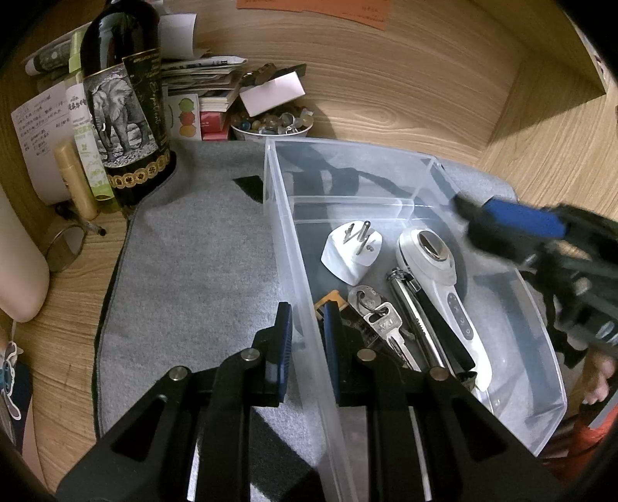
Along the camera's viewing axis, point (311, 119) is 10.7 inches out.
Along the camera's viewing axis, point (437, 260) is 6.3 inches out.
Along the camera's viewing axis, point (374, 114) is 13.0 inches out.
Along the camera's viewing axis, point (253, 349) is 3.1 inches out.
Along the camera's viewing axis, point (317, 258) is 7.4 inches out.
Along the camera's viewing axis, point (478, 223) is 3.8 inches out.
